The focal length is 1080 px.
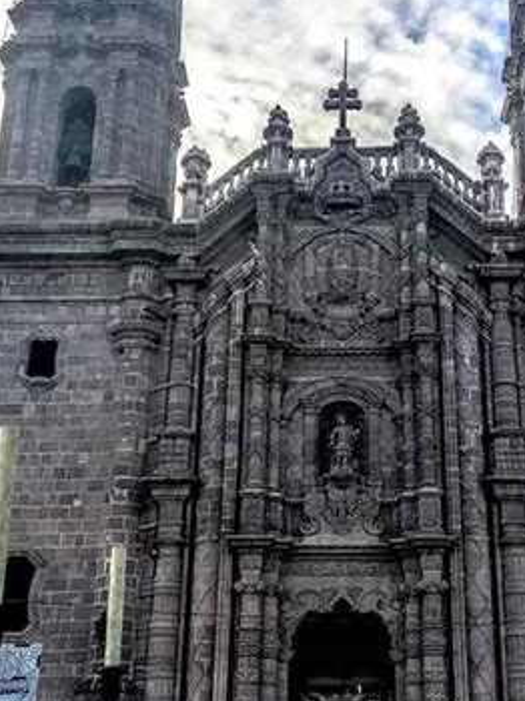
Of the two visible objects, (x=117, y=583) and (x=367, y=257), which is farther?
(x=367, y=257)

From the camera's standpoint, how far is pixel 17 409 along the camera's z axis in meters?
26.4

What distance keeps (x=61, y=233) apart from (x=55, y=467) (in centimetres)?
616

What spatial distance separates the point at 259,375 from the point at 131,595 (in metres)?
5.75

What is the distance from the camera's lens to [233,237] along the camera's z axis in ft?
93.5

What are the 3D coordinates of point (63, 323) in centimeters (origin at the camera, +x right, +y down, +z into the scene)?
(-492, -68, 2726)

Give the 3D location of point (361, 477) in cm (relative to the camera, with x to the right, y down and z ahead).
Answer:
(232, 297, 2525)

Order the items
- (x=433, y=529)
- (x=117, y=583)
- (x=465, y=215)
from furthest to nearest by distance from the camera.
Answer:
(x=465, y=215) > (x=433, y=529) > (x=117, y=583)

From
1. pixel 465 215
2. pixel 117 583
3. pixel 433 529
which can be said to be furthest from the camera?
pixel 465 215

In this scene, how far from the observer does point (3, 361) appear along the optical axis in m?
26.9

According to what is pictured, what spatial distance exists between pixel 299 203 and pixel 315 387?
5090 mm

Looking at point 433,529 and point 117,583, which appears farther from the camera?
point 433,529

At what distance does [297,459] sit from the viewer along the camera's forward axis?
25.6m

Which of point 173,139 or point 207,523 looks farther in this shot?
point 173,139

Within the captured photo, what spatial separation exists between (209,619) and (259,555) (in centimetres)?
172

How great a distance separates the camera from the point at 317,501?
25.1 metres

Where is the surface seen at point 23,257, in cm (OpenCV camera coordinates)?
(-601, -235, 2774)

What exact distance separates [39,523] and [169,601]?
362 cm

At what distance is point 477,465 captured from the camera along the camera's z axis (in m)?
24.8

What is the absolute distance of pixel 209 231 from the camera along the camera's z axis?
28.2m

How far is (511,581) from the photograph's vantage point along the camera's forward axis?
23.6 m

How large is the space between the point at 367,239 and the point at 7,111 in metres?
10.7

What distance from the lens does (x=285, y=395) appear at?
26175 mm
